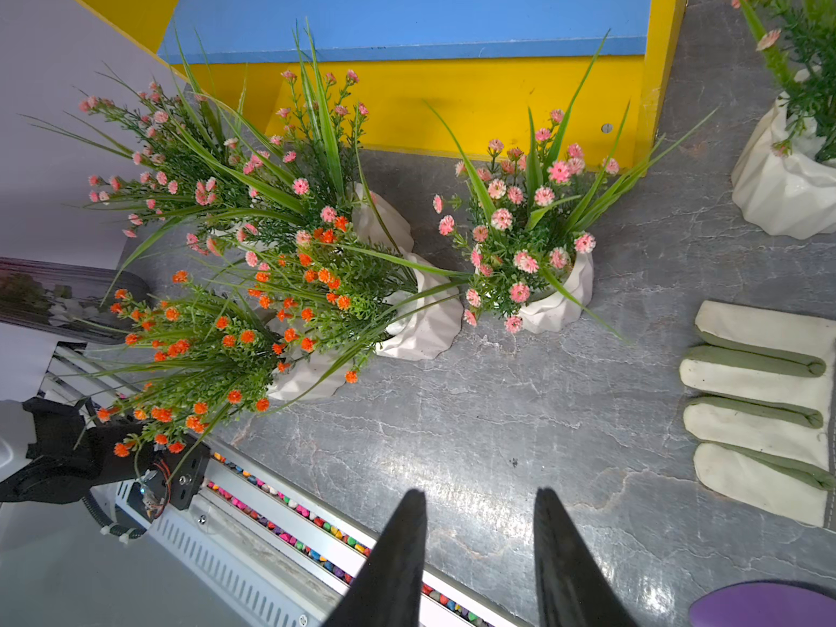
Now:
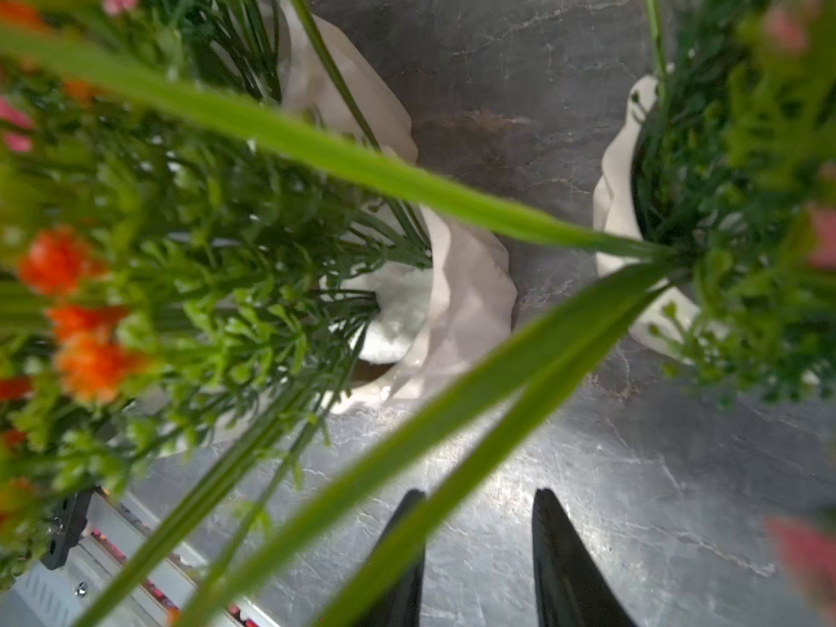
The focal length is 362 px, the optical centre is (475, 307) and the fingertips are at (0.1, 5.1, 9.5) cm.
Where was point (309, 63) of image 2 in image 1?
[368, 214]
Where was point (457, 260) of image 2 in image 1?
[427, 287]
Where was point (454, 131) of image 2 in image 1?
[431, 231]
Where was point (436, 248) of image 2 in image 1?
[419, 283]
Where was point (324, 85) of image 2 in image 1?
[373, 221]
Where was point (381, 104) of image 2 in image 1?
[396, 223]
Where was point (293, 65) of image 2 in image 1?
[362, 216]
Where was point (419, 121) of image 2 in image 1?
[414, 227]
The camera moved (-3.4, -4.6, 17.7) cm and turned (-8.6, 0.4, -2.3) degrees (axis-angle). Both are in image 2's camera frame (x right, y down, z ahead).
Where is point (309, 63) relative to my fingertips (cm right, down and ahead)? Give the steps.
In image 1: (368, 214)
Lens distortion: small
Without the rotation = (368, 214) rotated by (8.6, -0.4, 2.3) degrees = (365, 148)
Shift in y = 148 − 63 = 85 px
Pixels from centre = 148 − 307 = -159 px
Depth = (focal length × move down − pixels from centre × move ahead) / shift = (362 × (-4.6) − (-159) × 17.7) / 85 = (-1665.2 − (-2814.3)) / 85 = 1149.1 / 85 = 13.5 cm
Right of the camera ≈ -6.2 cm
Down from the camera ≈ -8.6 cm
Offset = (right, down, depth) − fingertips = (-6.2, -8.6, 13.5) − (0.1, 5.1, 9.5) = (-6.3, -13.7, 4.0) cm
Would the fingertips close on that exact spot? no
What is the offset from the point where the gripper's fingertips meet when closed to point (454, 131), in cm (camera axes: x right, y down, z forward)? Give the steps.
In image 1: (431, 231)
Lens distortion: small
Without the rotation = (431, 231) rotated by (8.6, -0.4, 2.3) degrees = (431, 170)
Shift in y = 170 − 131 = 39 px
Pixels from centre = 170 − 307 = -137 px
Depth = (focal length × move down − pixels from centre × move ahead) / shift = (362 × (-4.6) − (-137) × 17.7) / 39 = (-1665.2 − (-2424.9)) / 39 = 759.7 / 39 = 19.5 cm
Right of the camera ≈ -1.1 cm
Down from the camera ≈ -8.8 cm
Offset = (right, down, depth) − fingertips = (-1.1, -8.8, 19.5) − (0.1, 5.1, 9.5) = (-1.2, -13.9, 10.0) cm
Would the fingertips close on that exact spot? no
